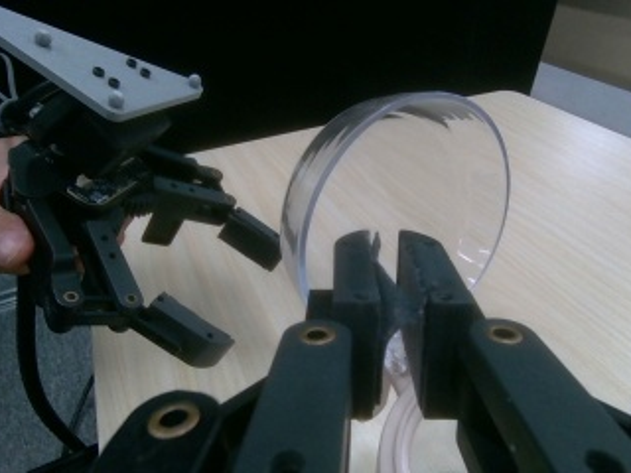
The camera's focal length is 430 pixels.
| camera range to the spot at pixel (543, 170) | 0.447 meters |
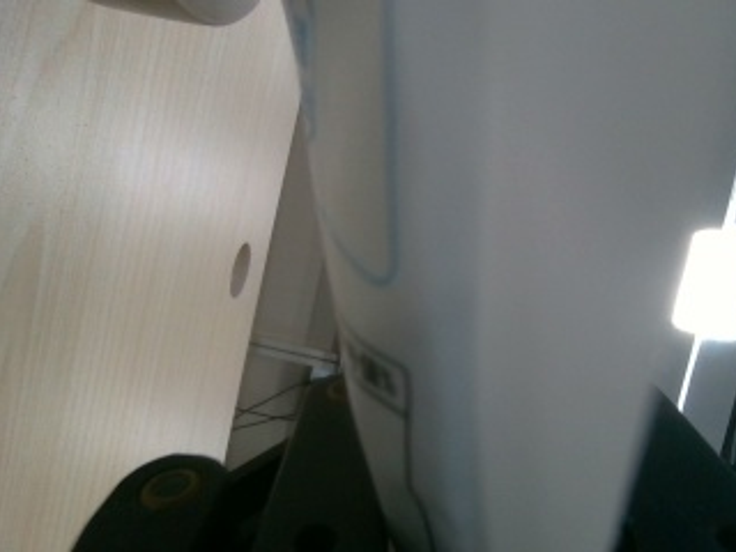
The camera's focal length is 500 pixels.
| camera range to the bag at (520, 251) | 0.045 meters |
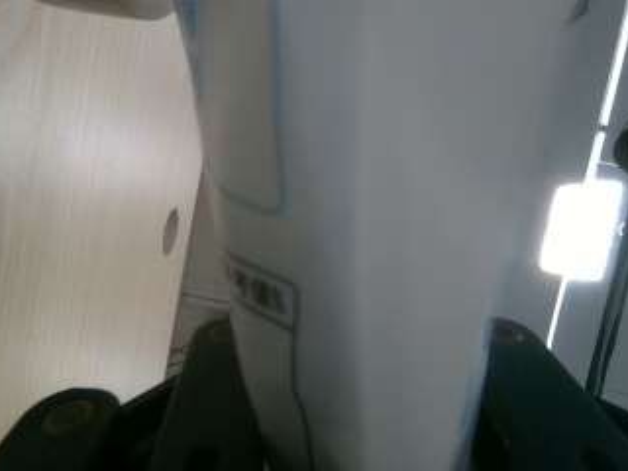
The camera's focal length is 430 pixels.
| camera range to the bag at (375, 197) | 0.044 meters |
